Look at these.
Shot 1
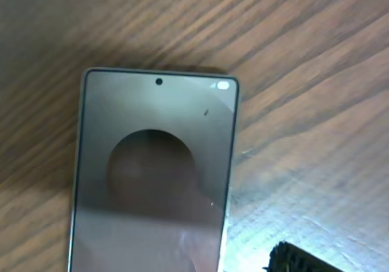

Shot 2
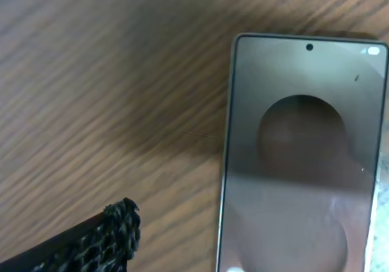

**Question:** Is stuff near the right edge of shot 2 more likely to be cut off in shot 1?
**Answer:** no

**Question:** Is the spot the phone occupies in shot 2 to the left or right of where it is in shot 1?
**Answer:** right

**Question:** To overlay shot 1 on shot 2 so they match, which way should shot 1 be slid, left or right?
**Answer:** right

